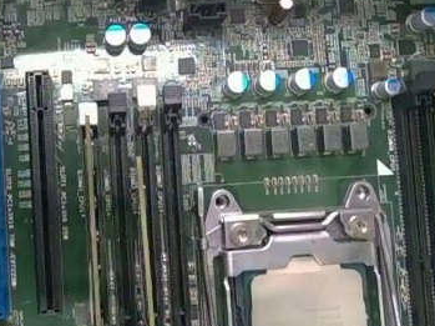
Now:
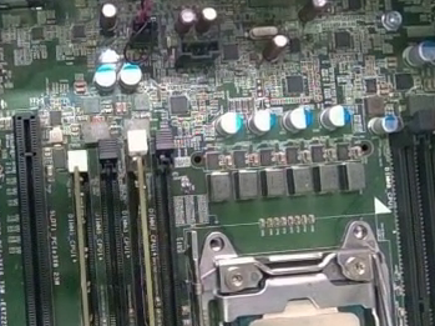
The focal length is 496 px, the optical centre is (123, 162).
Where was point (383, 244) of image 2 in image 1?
[385, 205]
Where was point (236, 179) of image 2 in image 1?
[241, 138]
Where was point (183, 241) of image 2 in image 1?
[190, 198]
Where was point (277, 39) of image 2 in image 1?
[283, 1]
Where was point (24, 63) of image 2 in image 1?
[36, 23]
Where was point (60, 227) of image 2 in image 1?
[69, 184]
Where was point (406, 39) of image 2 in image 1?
[410, 6]
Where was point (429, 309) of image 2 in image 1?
[430, 269]
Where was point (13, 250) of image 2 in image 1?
[23, 204]
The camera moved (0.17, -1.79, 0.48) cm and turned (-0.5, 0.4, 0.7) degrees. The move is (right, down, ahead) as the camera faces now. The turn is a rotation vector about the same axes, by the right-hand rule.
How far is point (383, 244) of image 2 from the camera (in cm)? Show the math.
In image 1: (385, 205)
Lens distortion: small
Corrected for the turn = (385, 205) rotated by (0.5, -0.4, -0.7) degrees = (381, 197)
Shift in y = 197 − 244 = -47 px
Pixels from centre = 197 − 162 = 35 px
Depth = (focal length × move down − pixels from centre × move ahead) / shift = (496 × (-1.79) − 35 × 0.48) / (-47) = (-887.84 − 16.8) / (-47) = -904.64 / (-47) = 19.2 cm
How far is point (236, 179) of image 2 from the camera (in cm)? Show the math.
In image 1: (241, 138)
Lens distortion: small
Corrected for the turn = (241, 138) rotated by (0.5, -0.4, -0.7) degrees = (237, 132)
Shift in y = 132 − 179 = -47 px
Pixels from centre = 132 − 162 = -30 px
Depth = (focal length × move down − pixels from centre × move ahead) / shift = (496 × (-1.79) − (-30) × 0.48) / (-47) = (-887.84 − (-14.4)) / (-47) = -873.44 / (-47) = 18.6 cm
